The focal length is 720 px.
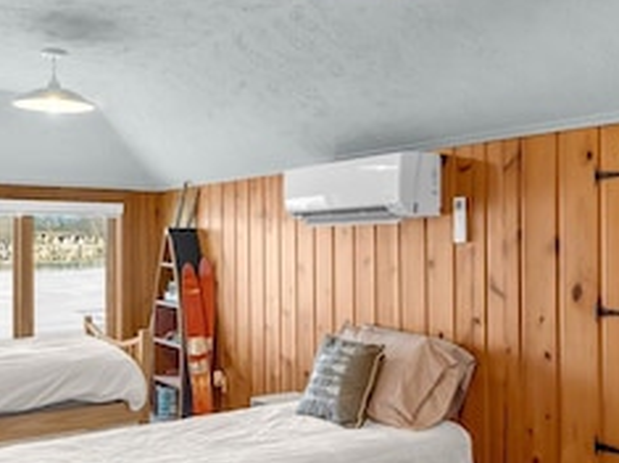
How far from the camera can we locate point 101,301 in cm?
657

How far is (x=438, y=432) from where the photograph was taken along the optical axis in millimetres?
3310

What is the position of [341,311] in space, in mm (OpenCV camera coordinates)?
(199, 505, 4422)

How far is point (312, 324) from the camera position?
4.64m

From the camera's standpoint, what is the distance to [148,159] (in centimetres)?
598

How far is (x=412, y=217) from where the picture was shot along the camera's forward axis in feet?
12.5

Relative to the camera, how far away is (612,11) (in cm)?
250

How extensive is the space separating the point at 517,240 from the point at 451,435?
3.19 ft

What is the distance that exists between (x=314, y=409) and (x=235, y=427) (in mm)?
415

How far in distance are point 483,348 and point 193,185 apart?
3144 millimetres

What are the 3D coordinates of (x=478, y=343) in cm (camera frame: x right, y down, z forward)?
(85, 57, 359)

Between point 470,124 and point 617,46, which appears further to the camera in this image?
point 470,124

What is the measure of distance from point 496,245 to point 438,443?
39.1 inches

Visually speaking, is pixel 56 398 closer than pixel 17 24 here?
No

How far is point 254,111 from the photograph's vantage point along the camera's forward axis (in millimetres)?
4244

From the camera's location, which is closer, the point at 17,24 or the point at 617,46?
the point at 617,46

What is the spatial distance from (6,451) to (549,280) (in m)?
2.47

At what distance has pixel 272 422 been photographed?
11.4 ft

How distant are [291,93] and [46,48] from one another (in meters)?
1.32

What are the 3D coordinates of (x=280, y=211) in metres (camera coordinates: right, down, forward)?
(-0.19, -0.12, 4.94)

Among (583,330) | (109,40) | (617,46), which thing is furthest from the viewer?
(109,40)

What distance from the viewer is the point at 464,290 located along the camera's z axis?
3.66m

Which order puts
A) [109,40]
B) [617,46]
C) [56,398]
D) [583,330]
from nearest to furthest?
[617,46], [583,330], [109,40], [56,398]
